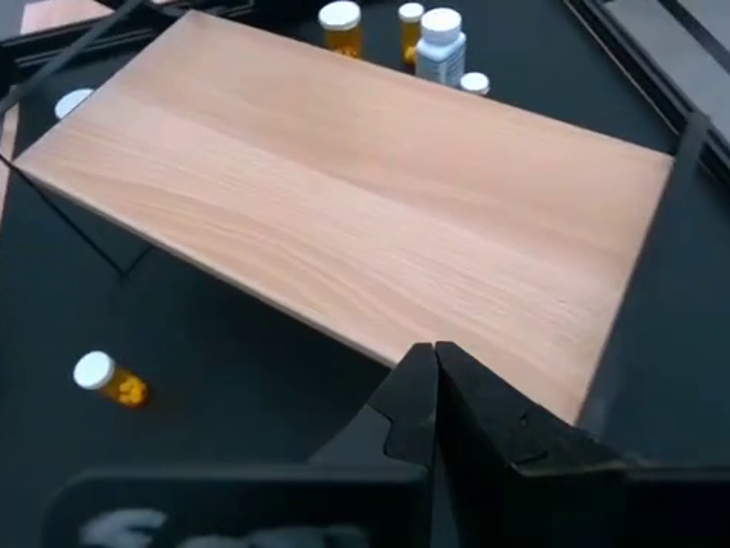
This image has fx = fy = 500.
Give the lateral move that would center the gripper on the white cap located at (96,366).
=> About 0.217 metres to the left, I think.
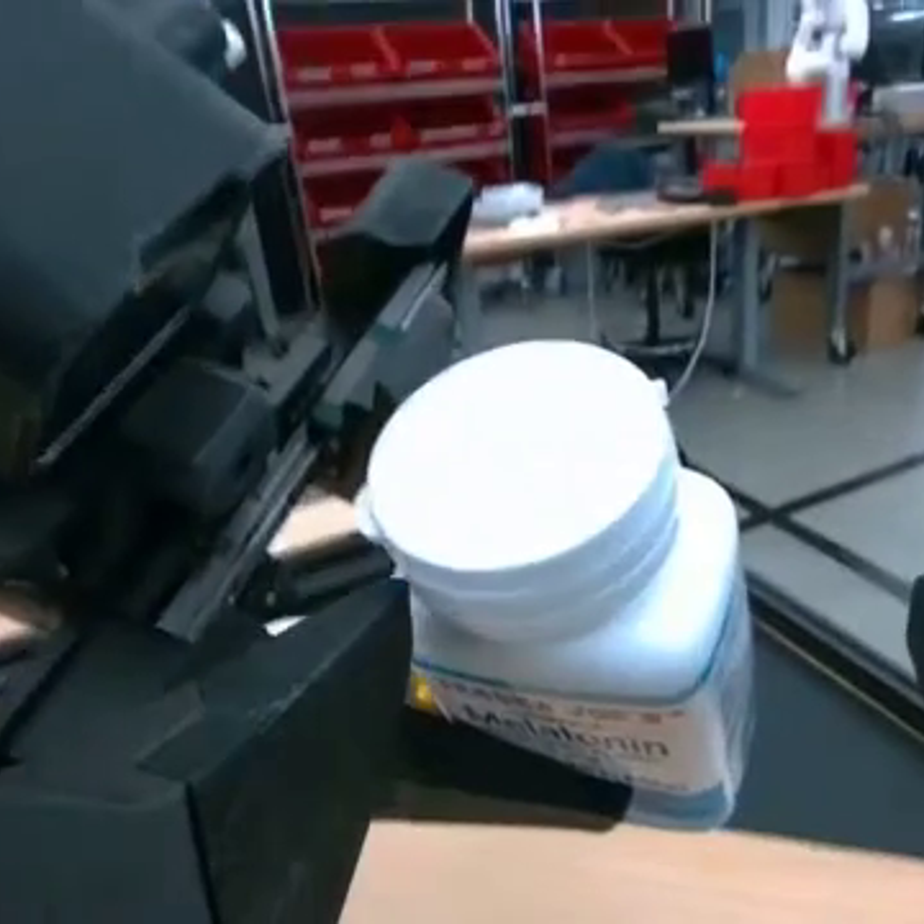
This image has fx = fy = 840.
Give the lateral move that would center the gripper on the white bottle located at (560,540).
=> About 0.013 metres to the left, I think.
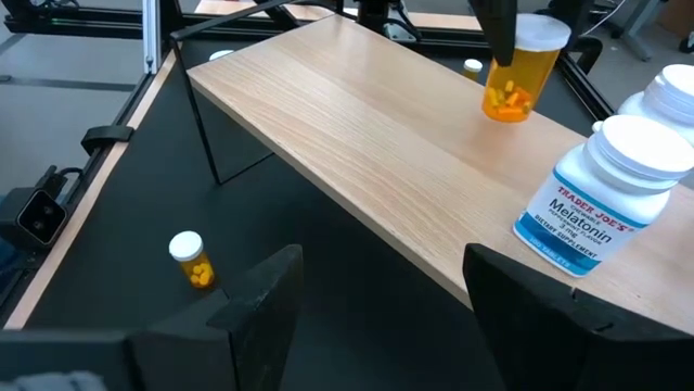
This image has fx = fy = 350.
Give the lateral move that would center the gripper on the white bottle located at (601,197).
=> About 0.111 metres to the right, I think.
